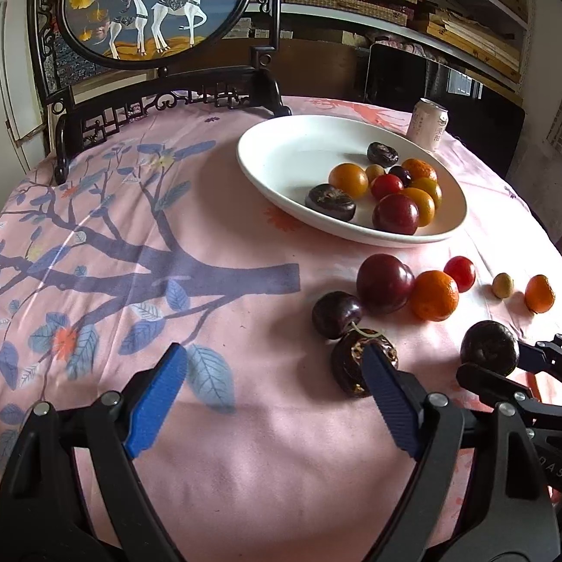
(1) From what you can see, is the dark cherry located at (x=336, y=309) narrow enough to fit between fingers opened to 1 cm? Return a boolean.
Solution: false
(2) Locate the white plate located at (x=286, y=157) first; is the drink can located at (x=430, y=118) on its left or right side in the image?
Solution: right
(3) Against the dark cherry located at (x=336, y=309), is the drink can located at (x=430, y=118) farther from or nearer to the camera? Reply farther or closer.
Solution: farther
(4) Relative to the small tan round fruit located at (x=502, y=285), where is the dark cherry located at (x=336, y=309) along the camera's left/right, up/down and forward/back axes? I need it in centimetres. Use signs: + is left and down and forward.
Solution: [17.4, 0.9, -2.8]
(5) Which vertical direction in the frame gets the small tan round fruit located at (x=502, y=285) over to the drink can located at (x=430, y=118)?
Solution: up
(6) The dark cherry located at (x=336, y=309) stays put while the white plate located at (x=286, y=157) is moved to it. Is that move closer to the camera or farther from the camera?
Solution: closer
(7) For moving the small tan round fruit located at (x=502, y=285) to the white plate located at (x=286, y=157), state the direction in the image: up or down.
Solution: up
